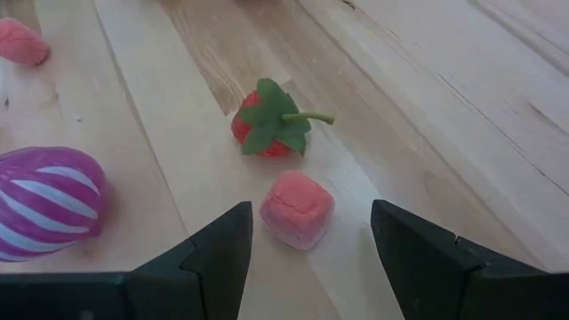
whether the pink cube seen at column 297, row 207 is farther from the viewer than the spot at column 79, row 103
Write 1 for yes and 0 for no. 0
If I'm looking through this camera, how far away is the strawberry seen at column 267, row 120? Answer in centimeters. 12.3
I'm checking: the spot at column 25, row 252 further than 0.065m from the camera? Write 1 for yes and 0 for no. 1
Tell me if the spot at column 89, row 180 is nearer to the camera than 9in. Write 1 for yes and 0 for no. 1
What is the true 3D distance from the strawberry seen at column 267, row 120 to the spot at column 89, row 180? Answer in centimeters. 8.2
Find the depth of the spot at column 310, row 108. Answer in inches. 6.1
